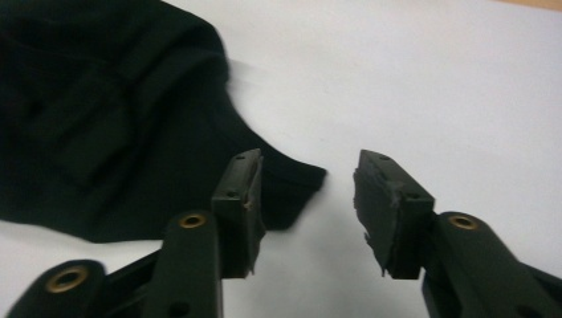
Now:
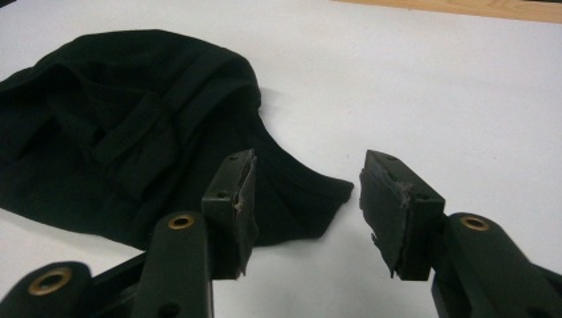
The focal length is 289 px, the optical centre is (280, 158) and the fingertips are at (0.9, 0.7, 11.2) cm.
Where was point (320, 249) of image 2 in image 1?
[289, 240]
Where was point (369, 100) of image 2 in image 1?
[347, 79]
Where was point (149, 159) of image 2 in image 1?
[98, 139]
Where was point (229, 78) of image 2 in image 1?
[194, 48]
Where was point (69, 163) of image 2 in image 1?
[2, 141]
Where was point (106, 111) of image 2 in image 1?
[44, 82]
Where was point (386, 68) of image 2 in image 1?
[367, 44]
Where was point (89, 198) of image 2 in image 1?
[28, 182]
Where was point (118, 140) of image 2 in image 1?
[60, 116]
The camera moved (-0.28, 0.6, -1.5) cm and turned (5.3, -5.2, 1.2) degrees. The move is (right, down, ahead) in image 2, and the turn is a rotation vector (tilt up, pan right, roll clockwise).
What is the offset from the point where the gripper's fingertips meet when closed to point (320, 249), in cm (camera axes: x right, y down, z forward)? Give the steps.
Same point in image 1: (289, 240)
Lens distortion: small
Without the rotation = (289, 240) rotated by (-5.3, 5.2, -1.2) degrees = (318, 270)
Disparity in y = 270 − 249 = 21 px
Pixels from centre = 270 − 158 = 112 px
Depth = (focal length × move down − pixels from centre × move ahead) / disparity = (289 × 0.6 − 112 × (-1.5)) / 21 = (173.4 − (-168)) / 21 = 341.4 / 21 = 16.3 cm
Right of the camera = (x − centre x) × depth / focal length = (320 − 280) × 16.3 / 289 = 2.3 cm
Down from the camera = (y − centre y) × depth / focal length = (249 − 158) × 16.3 / 289 = 5.1 cm
Offset = (right, down, depth) − fingertips = (2.3, 5.1, 16.3) − (0.9, 0.7, 11.2) = (1.4, 4.4, 5.1) cm
Would closing now pinch that exact spot? no
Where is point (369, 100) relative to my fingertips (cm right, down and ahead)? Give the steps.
Same point in image 1: (347, 79)
Lens distortion: small
Without the rotation = (347, 79) rotated by (-5.3, 5.2, -1.2) degrees = (372, 104)
Disparity in y = 104 − 100 = 4 px, too small to triangulate
Estimated depth ≈ 23.9 cm
Right of the camera = (x − centre x) × depth / focal length = (369 − 280) × 23.9 / 289 = 7.4 cm
Down from the camera = (y − centre y) × depth / focal length = (100 − 158) × 23.9 / 289 = -4.8 cm
Offset = (right, down, depth) − fingertips = (7.4, -4.8, 23.9) − (0.9, 0.7, 11.2) = (6.5, -5.5, 12.7) cm
Would closing now pinch that exact spot? no
